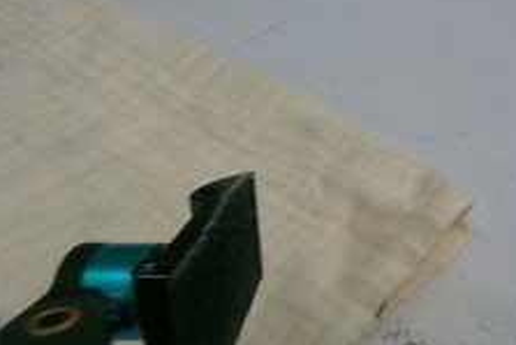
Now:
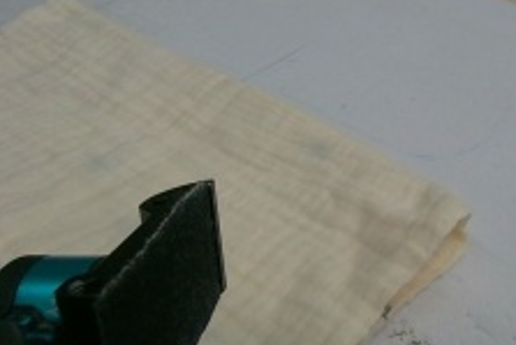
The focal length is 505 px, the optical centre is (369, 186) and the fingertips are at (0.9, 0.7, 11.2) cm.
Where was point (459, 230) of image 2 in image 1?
[460, 220]
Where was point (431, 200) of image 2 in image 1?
[430, 188]
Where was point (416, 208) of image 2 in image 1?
[414, 197]
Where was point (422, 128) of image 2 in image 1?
[420, 106]
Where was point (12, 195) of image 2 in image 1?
out of view
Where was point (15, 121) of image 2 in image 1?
out of view
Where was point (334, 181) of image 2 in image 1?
[324, 166]
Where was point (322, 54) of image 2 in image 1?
[314, 24]
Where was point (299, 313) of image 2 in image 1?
[284, 314]
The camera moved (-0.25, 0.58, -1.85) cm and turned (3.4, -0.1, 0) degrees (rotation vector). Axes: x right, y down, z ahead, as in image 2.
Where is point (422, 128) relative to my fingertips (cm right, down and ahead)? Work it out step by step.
In image 1: (420, 106)
Lens distortion: small
With the camera's turn undone = (420, 106) rotated by (-3.4, 0.1, 0) degrees = (421, 136)
Parallax in y = 136 - 128 = 8 px, too small to triangulate
Depth by eye: about 26.8 cm
Right of the camera = (x - centre x) * depth / focal length = (422 - 369) * 26.8 / 505 = 2.8 cm
Down from the camera = (y - centre y) * depth / focal length = (128 - 186) * 26.8 / 505 = -3.1 cm
Offset = (right, down, depth) - fingertips = (2.8, -3.1, 26.8) - (0.9, 0.7, 11.2) = (1.9, -3.8, 15.6) cm
Between the fingers? no
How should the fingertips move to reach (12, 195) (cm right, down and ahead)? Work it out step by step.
In image 1: out of view, so can't triangulate
Depth by eye: about 21.9 cm
Right of the camera: about -15.7 cm
Down from the camera: about 0.4 cm
Offset = (right, down, depth) - fingertips = (-15.7, 0.4, 21.9) - (0.9, 0.7, 11.2) = (-16.6, -0.3, 10.7) cm
Between the fingers? no
